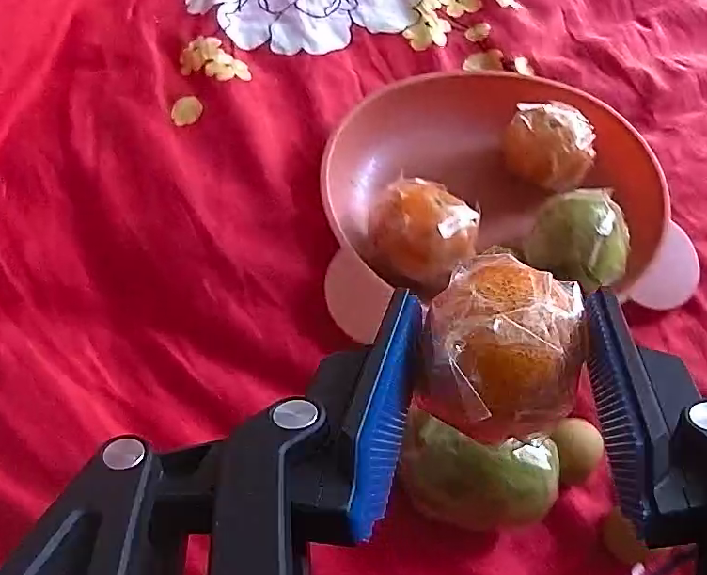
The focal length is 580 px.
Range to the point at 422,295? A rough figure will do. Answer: 225 mm
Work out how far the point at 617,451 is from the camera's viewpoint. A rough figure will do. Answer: 84 mm
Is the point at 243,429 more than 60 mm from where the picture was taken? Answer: yes
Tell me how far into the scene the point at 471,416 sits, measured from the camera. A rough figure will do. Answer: 106 mm
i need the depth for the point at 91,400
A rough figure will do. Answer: 201 mm
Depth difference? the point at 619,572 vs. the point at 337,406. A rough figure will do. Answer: 83 mm
